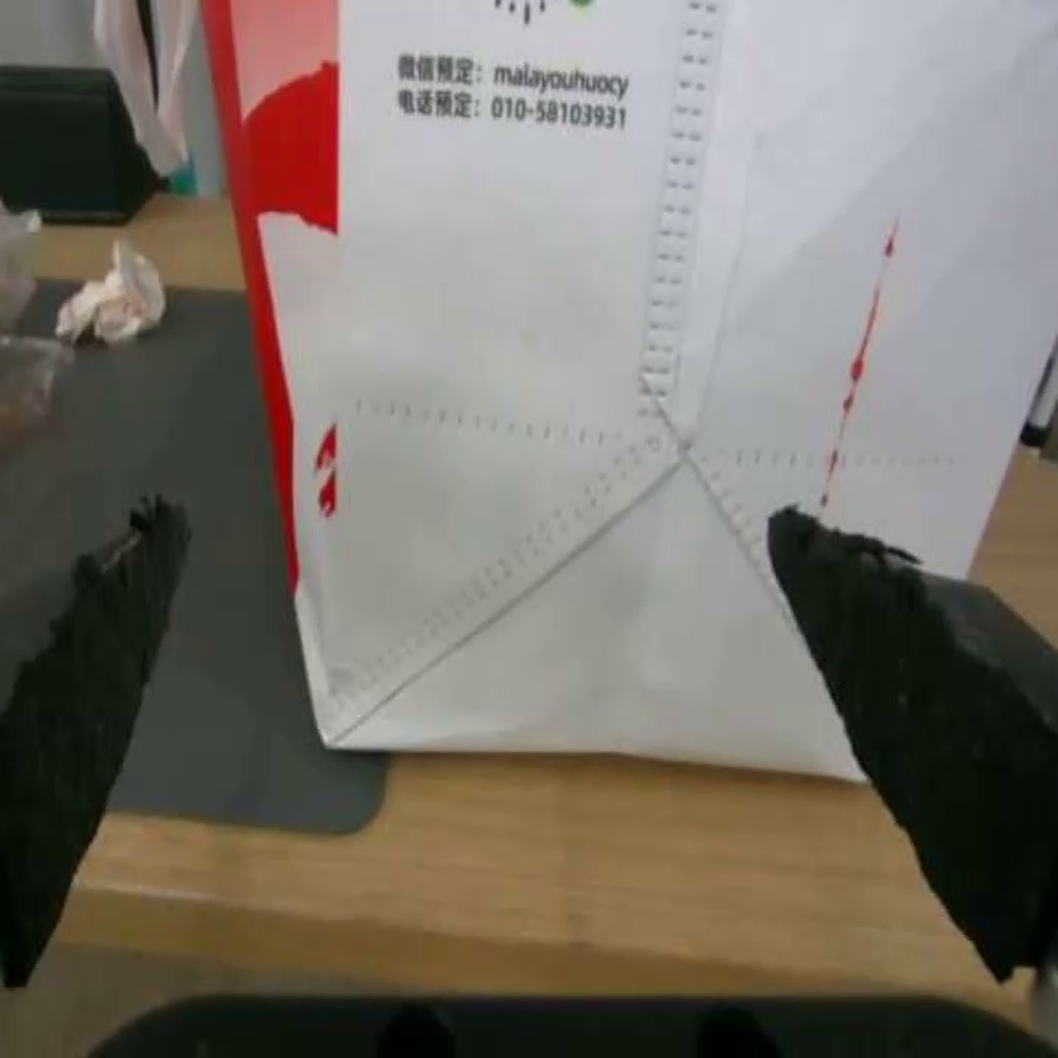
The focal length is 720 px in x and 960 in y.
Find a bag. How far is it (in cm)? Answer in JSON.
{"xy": [629, 366], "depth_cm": 19.4}
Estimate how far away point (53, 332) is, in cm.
49.9
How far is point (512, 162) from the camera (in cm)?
18.4
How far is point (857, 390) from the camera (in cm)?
19.1
